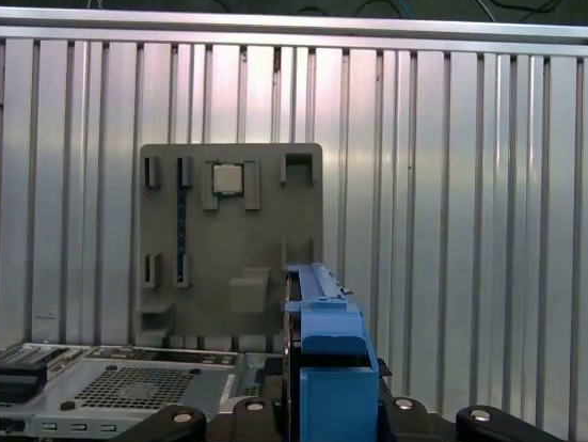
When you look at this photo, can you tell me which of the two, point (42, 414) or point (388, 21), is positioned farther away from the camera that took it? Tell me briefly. Point (388, 21) sits farther back.
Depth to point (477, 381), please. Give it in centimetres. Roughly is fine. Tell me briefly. I'd estimate 50 cm.
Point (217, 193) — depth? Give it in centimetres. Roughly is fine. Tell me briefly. 47 cm, roughly.
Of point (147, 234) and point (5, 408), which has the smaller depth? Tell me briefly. Should be point (5, 408).
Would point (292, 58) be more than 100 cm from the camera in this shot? No
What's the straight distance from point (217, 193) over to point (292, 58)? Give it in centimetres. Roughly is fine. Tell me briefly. 18 cm or so.
